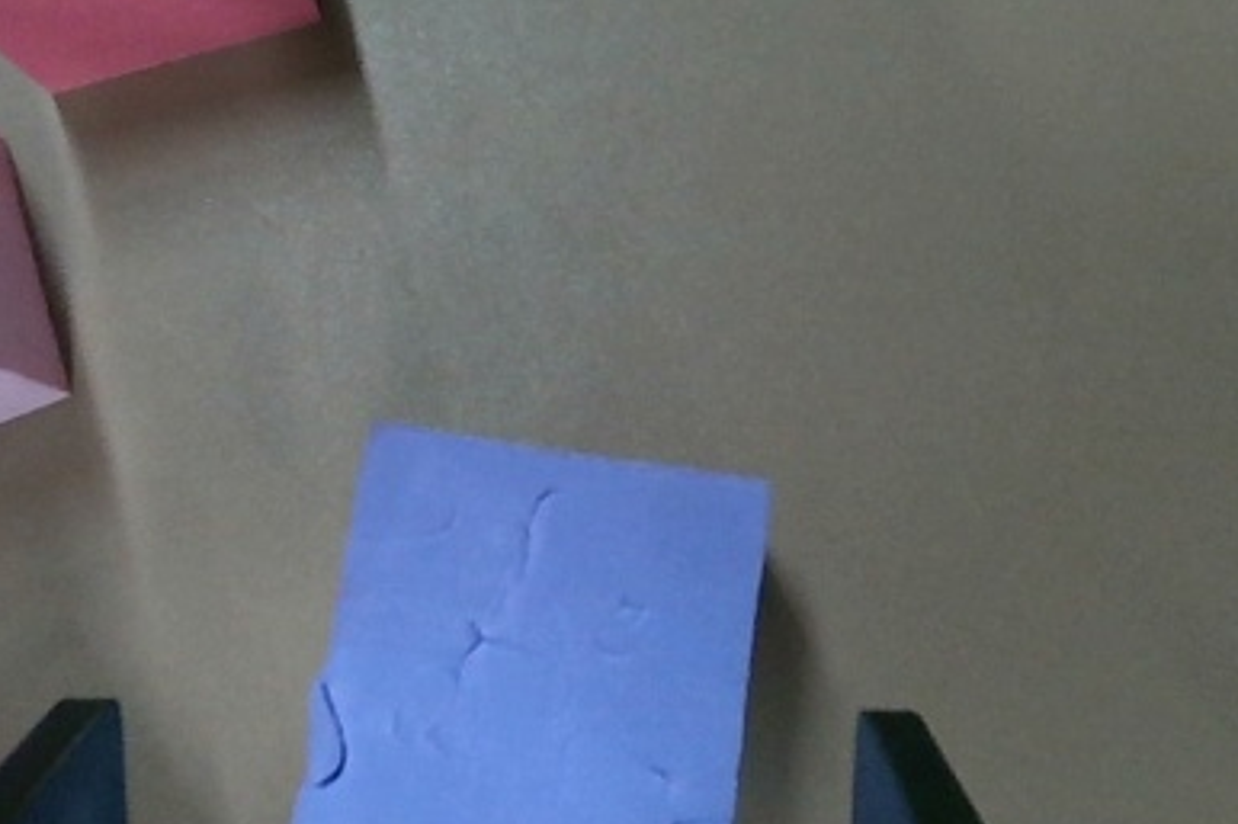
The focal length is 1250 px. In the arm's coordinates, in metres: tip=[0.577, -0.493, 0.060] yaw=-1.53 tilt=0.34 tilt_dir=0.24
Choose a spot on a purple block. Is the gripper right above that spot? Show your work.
Purple block: at (527, 726)
Spot straight below the gripper: (495, 771)
Gap right in the picture ≈ 0.005 m
Gap up in the picture ≈ 0.006 m
Picture right, in the arm's axes = (cos(yaw), sin(yaw)) = (cos(-1.53), sin(-1.53)) = (0.041, -0.999)
Picture up, in the arm's axes = (-sin(yaw), cos(yaw)) = (0.999, 0.041)
Move = gap right * picture right + gap up * picture up = 0.005 * (0.041, -0.999) + 0.006 * (0.999, 0.041) = (0.006, -0.005) m
Target = tip + move = (0.577, -0.493) + (0.006, -0.005) = (0.583, -0.498) m
Length of the move = sqrt(0.006^2 + (-0.005)^2) = 0.008 m
Lined up (within 0.02 m)? 0.008 < 0.02, so yes
